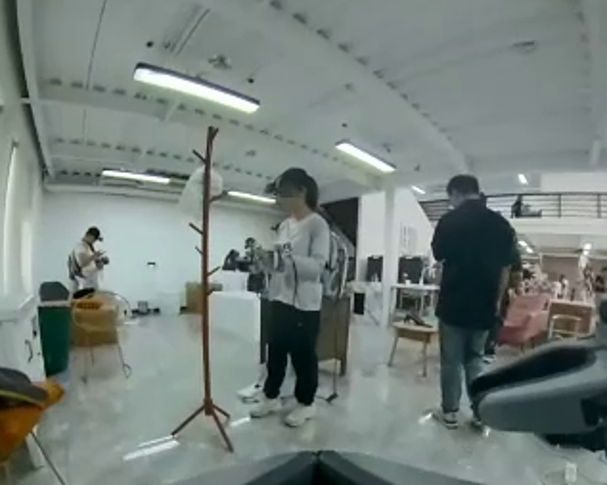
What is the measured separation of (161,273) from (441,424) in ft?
18.78

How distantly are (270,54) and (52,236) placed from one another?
4698 millimetres

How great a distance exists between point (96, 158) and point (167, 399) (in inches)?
166.94

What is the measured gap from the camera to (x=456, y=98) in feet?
9.90

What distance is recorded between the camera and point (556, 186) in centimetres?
418.4

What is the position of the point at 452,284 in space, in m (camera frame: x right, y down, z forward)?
(0.862, 0.213, 1.541)

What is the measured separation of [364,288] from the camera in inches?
220.28

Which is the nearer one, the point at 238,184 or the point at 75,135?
the point at 75,135

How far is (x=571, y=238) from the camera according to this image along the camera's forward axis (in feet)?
13.55

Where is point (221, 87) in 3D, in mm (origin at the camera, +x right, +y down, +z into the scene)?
(-748, -1458, 2617)

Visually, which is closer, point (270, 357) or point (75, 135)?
point (270, 357)

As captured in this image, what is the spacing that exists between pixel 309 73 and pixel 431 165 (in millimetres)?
2930

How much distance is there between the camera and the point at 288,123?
398.8 cm

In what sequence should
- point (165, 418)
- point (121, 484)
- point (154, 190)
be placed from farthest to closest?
point (154, 190), point (165, 418), point (121, 484)

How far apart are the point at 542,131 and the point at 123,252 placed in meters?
7.08

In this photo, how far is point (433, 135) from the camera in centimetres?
371.5

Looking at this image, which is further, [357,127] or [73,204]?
[73,204]

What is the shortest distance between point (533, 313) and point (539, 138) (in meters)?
2.42

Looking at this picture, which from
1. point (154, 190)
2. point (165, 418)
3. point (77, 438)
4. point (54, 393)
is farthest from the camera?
point (154, 190)

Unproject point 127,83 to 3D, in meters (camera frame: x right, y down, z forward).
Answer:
(-1.866, -1.807, 2.838)

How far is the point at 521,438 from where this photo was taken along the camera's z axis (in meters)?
1.26

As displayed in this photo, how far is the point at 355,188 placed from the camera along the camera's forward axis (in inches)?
238.78

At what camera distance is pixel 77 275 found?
3768 mm
